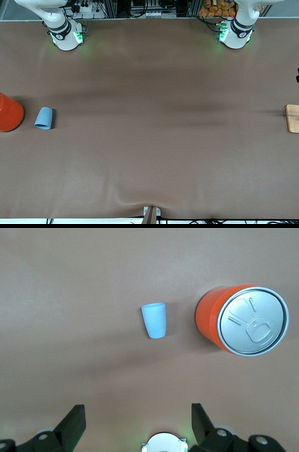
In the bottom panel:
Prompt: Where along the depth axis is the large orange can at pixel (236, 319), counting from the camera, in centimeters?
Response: 42 cm.

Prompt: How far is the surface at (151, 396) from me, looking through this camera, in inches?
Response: 27 in.

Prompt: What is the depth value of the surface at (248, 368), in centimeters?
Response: 65 cm.

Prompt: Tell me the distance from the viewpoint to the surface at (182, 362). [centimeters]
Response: 65 cm.

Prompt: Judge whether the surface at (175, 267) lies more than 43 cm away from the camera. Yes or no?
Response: Yes.

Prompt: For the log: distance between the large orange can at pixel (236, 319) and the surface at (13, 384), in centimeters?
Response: 81 cm.

